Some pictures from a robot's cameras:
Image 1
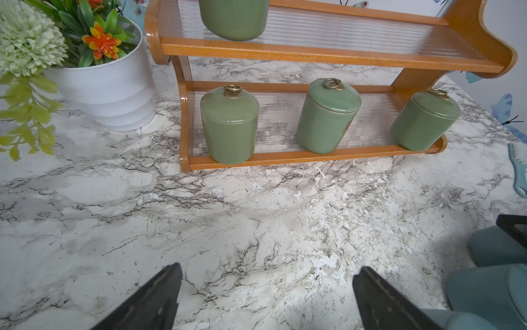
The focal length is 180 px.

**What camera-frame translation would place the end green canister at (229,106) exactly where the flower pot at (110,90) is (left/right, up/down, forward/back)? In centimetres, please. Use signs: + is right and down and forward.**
-15.4, -2.3, +1.3

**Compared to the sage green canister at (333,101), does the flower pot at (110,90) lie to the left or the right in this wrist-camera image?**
left

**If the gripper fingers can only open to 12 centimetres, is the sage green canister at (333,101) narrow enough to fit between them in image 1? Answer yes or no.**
yes

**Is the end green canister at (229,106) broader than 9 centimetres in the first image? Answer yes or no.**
no

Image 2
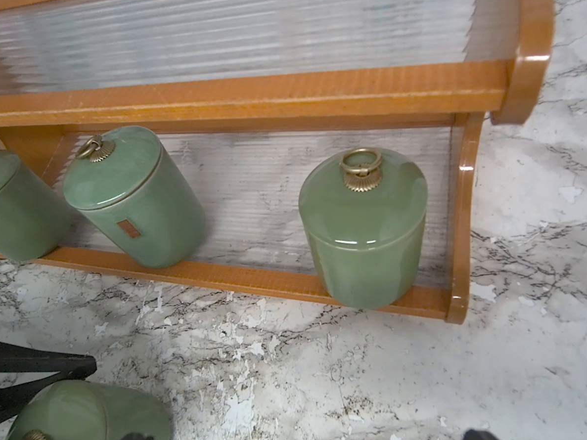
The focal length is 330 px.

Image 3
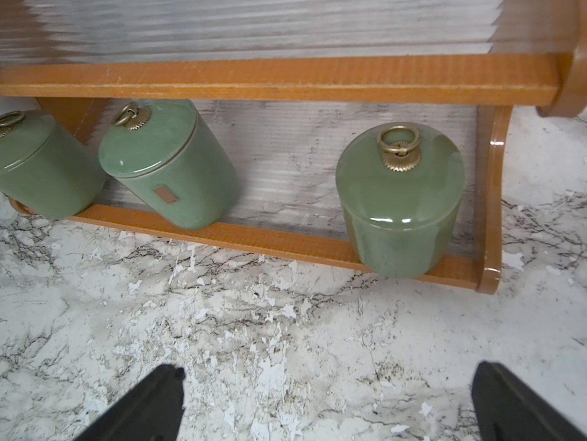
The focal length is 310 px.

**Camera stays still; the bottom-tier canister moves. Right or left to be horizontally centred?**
left

